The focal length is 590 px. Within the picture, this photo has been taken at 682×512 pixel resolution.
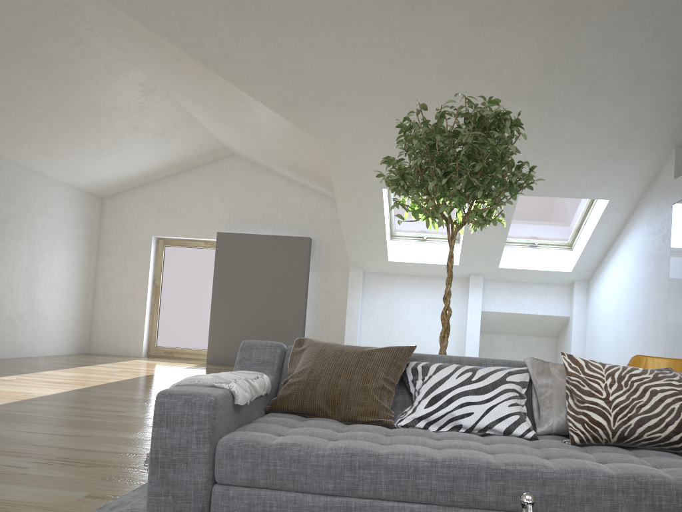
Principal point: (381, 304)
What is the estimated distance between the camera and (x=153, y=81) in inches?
292

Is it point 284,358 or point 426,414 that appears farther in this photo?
point 284,358

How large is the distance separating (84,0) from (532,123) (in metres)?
4.33

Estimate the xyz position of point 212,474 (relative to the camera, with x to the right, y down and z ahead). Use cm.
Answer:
(-54, 54, 187)

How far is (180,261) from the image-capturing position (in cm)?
1064

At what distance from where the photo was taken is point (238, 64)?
5571 mm

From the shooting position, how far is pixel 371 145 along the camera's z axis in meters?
6.46

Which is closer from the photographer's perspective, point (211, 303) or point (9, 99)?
point (9, 99)

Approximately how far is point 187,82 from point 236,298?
4117 millimetres

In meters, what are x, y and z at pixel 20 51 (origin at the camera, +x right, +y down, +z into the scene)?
(-3.74, -2.62, 6.11)

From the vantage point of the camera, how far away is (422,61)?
5335 mm

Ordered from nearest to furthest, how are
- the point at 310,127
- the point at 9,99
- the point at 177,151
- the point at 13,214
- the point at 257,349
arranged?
the point at 257,349 < the point at 310,127 < the point at 9,99 < the point at 13,214 < the point at 177,151

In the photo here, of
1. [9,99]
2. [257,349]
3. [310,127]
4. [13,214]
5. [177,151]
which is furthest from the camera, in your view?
[177,151]

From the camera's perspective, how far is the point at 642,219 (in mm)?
6829

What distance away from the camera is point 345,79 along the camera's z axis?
18.4ft

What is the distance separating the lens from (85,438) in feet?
11.7

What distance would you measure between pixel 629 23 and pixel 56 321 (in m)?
9.00

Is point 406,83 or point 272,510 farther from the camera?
point 406,83

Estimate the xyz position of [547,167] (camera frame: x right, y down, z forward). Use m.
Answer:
(1.83, -1.52, 6.53)

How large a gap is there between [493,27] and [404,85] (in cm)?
102

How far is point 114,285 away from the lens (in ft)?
34.4

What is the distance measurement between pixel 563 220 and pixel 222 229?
5.75 meters

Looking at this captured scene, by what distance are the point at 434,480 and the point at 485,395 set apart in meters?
0.58
